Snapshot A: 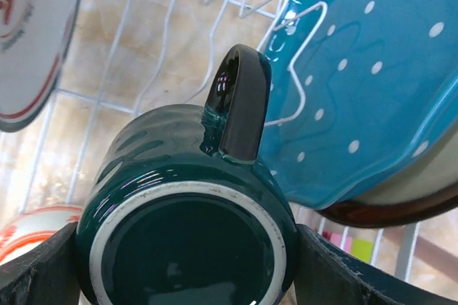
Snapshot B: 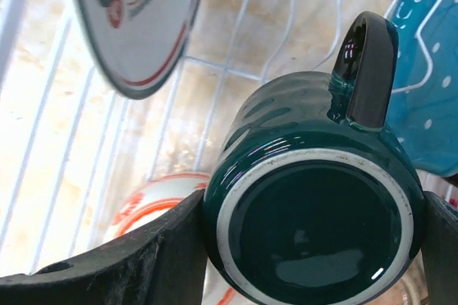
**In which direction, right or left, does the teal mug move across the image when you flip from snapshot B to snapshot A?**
Left.

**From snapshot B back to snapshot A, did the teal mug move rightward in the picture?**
No.

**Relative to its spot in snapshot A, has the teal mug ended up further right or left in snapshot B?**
Right.

